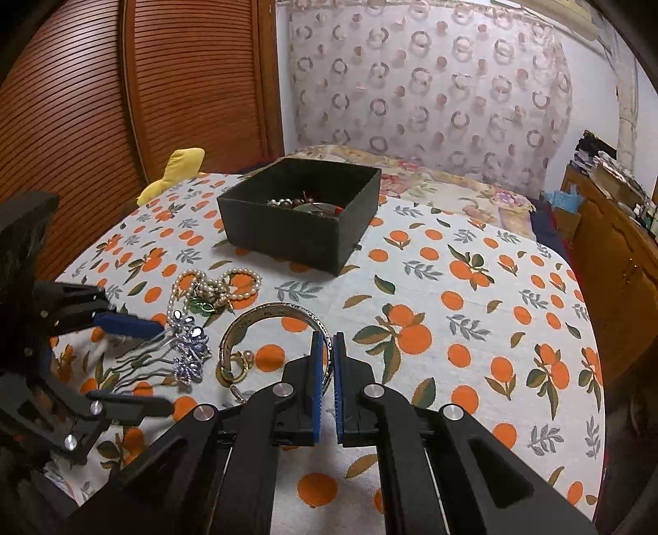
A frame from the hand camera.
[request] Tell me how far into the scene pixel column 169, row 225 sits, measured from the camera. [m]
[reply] ~0.305m.
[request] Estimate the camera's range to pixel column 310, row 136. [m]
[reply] ~2.050m.
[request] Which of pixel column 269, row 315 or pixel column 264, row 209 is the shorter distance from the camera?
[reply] Pixel column 269, row 315.
